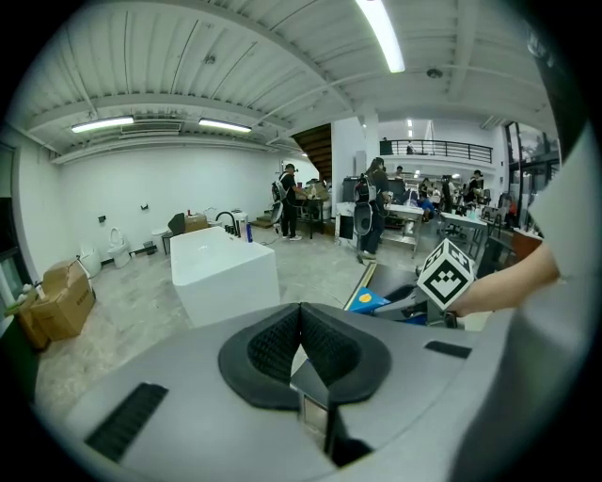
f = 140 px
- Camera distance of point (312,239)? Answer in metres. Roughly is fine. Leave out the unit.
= 3.0
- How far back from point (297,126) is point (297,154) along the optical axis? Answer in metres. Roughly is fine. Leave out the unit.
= 2.2
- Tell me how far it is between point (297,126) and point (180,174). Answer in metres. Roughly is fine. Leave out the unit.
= 3.1
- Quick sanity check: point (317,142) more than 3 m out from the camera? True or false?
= true
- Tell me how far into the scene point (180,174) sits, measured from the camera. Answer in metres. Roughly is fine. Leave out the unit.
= 2.7
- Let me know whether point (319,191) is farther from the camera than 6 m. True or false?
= false
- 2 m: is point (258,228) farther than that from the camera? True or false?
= true
